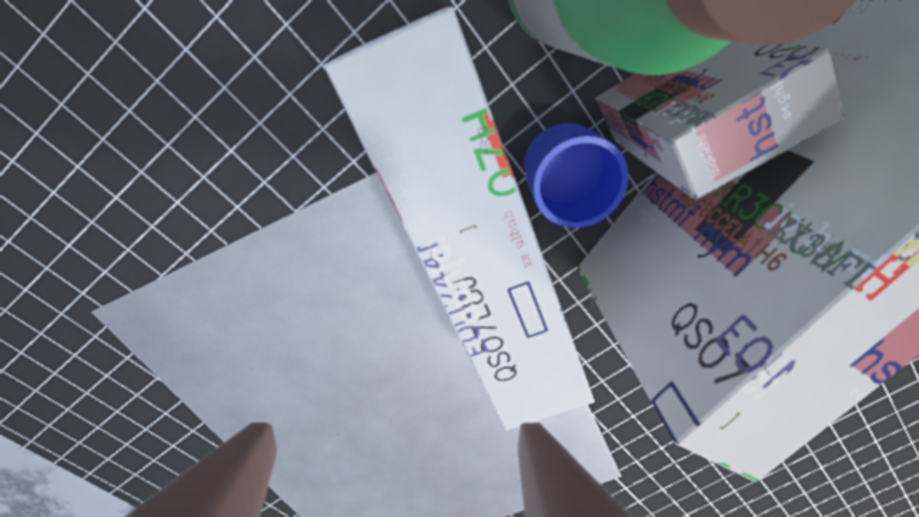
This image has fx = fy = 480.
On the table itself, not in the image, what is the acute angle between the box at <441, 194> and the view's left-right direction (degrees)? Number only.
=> 68
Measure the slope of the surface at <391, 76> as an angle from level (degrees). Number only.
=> 0
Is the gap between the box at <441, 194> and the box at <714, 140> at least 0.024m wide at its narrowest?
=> Yep
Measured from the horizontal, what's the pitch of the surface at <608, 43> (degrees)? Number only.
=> 67
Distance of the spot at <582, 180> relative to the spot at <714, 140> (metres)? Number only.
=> 0.077
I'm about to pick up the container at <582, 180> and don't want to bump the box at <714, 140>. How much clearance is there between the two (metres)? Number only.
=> 0.005
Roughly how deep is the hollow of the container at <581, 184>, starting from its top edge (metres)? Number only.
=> 0.022
